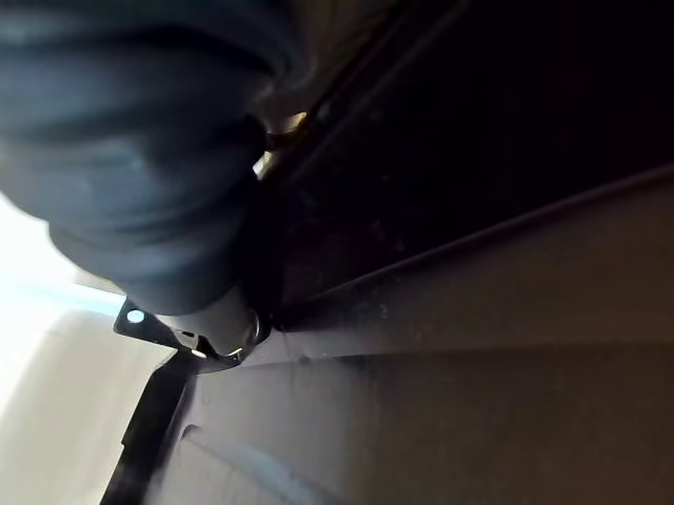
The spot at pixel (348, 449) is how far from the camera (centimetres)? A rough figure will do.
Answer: roughly 7 centimetres
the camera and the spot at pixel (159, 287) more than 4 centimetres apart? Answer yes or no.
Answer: yes
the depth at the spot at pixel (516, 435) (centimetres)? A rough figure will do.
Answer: roughly 5 centimetres
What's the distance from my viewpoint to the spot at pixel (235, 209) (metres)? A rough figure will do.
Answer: roughly 0.07 metres
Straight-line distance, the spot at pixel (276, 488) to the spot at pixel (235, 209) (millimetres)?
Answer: roughly 77 millimetres
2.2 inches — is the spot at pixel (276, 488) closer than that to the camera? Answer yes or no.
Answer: no
